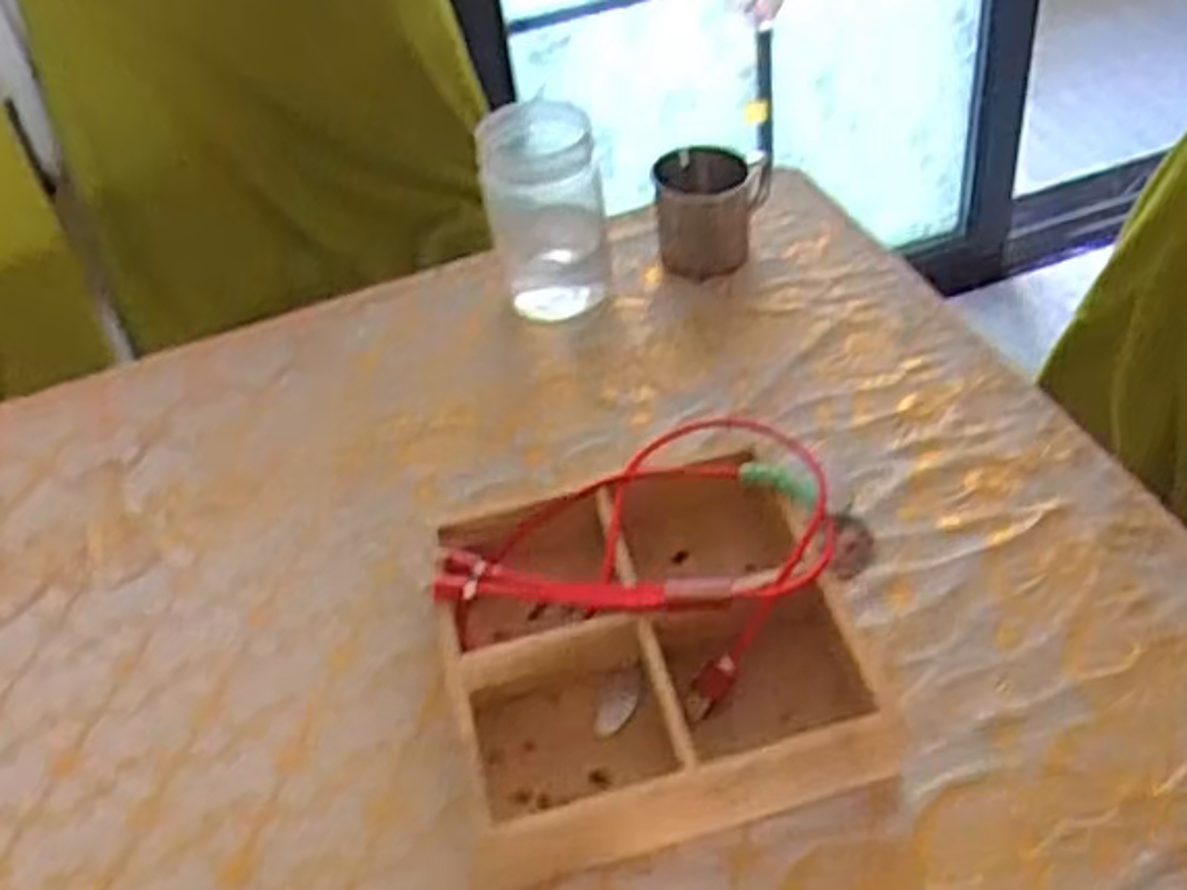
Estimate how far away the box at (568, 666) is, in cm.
64.1
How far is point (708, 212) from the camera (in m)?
0.872
